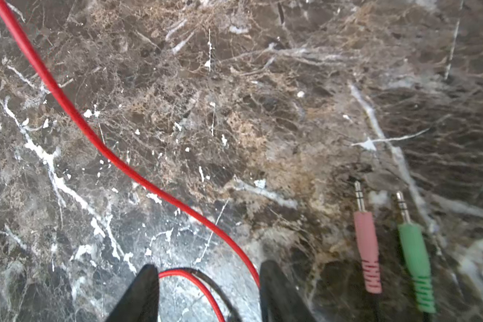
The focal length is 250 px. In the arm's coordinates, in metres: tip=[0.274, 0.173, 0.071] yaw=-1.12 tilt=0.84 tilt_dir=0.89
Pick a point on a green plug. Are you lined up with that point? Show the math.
Green plug: at (416, 255)
Spot straight below the gripper: (250, 250)
Gap right in the picture ~ 0.080 m
Gap up in the picture ~ 0.004 m
Picture right, in the arm's axes = (cos(yaw), sin(yaw)) = (cos(-1.12), sin(-1.12)) = (0.436, -0.900)
Picture up, in the arm's axes = (-sin(yaw), cos(yaw)) = (0.900, 0.436)
Move = gap right * picture right + gap up * picture up = 0.080 * (0.436, -0.900) + 0.004 * (0.900, 0.436) = (0.038, -0.070) m
Target = tip + move = (0.274, 0.173) + (0.038, -0.070) = (0.312, 0.103) m
Length of the move = sqrt(0.038**2 + (-0.070)**2) = 0.080 m
Lined up (within 0.02 m)? 0.080 >= 0.02, so no
